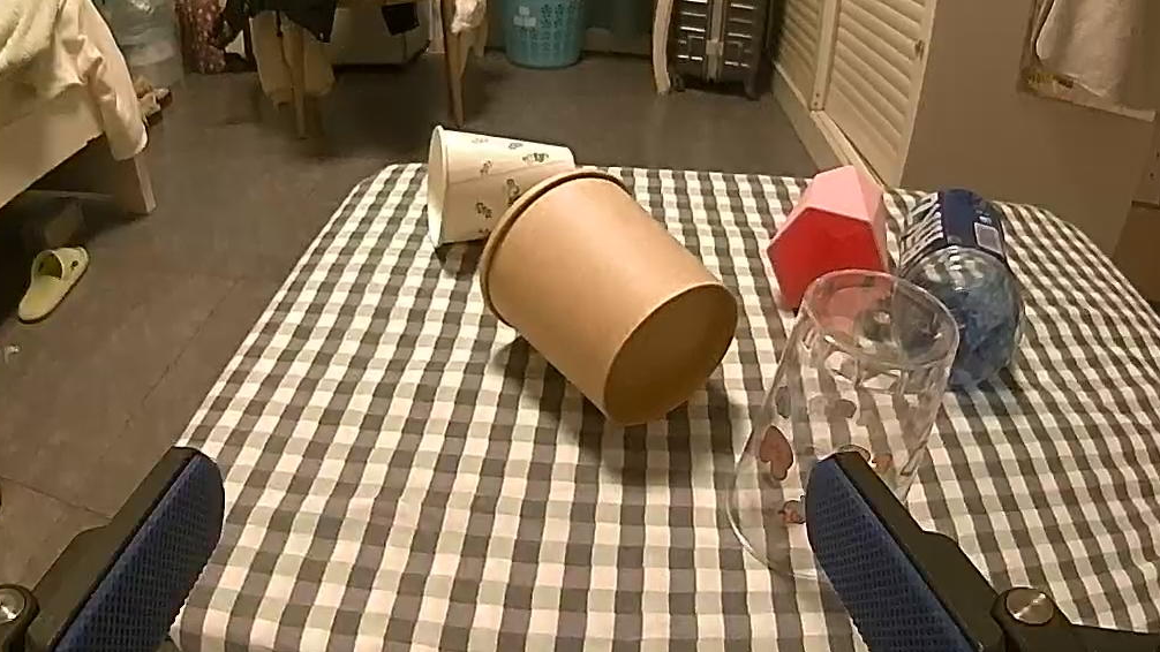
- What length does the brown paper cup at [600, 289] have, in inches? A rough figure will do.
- 5 in
